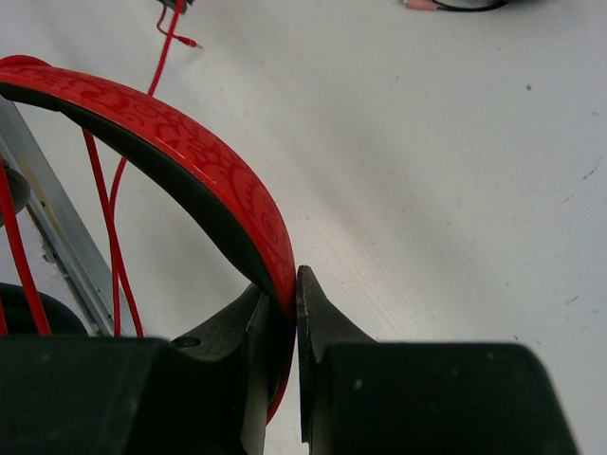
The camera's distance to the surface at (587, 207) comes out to 381 mm.
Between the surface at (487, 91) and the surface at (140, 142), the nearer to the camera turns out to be the surface at (140, 142).
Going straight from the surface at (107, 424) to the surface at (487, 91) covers 466 mm.
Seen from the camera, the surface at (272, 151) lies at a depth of 397 mm.
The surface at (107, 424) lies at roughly 30 mm from the camera.
